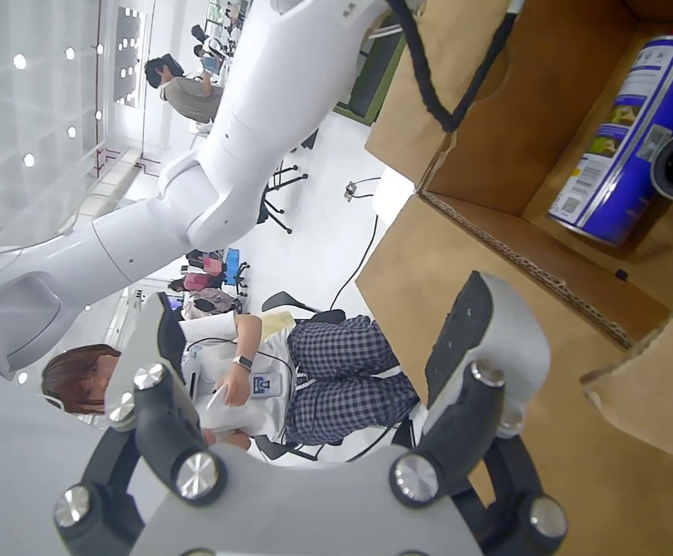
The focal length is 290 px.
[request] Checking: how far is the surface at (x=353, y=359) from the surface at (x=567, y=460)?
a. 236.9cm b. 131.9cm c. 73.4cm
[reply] c
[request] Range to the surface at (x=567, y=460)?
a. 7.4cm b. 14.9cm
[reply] b
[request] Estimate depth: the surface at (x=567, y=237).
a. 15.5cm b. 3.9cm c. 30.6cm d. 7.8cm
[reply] c
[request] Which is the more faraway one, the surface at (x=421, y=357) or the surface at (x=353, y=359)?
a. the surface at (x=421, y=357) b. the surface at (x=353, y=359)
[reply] b
